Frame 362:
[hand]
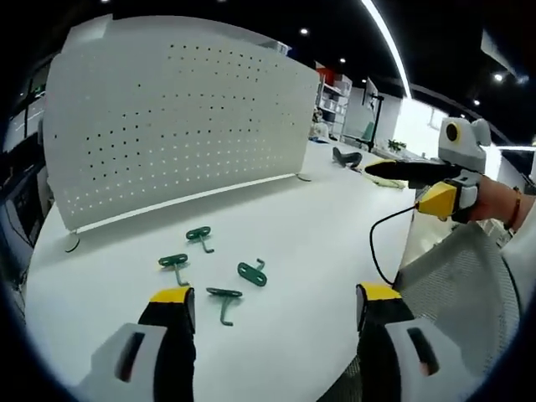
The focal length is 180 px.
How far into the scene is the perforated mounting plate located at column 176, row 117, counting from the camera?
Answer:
27.0 centimetres
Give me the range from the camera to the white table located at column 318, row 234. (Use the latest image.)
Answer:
33.8 centimetres
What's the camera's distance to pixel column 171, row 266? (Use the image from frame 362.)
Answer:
21.9 centimetres
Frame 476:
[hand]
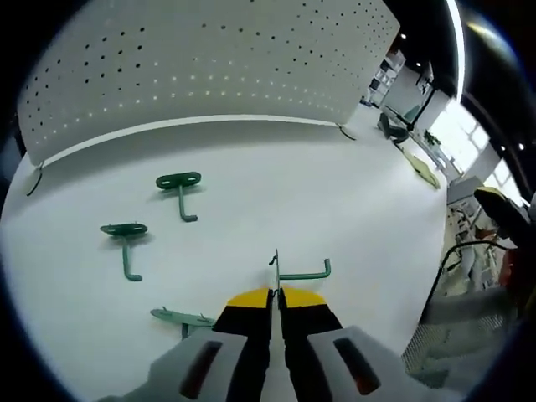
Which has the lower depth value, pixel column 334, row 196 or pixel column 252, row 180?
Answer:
Pixel column 252, row 180
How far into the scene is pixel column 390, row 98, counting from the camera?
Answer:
314.6 centimetres
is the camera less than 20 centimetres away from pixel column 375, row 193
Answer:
No
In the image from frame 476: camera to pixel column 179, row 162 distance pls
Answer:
17.9 centimetres
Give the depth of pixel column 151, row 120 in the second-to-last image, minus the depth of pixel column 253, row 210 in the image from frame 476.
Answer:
6.5 centimetres
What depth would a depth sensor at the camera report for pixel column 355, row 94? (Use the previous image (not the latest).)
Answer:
405.3 centimetres
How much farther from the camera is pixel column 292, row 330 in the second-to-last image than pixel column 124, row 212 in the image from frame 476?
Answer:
4.7 centimetres
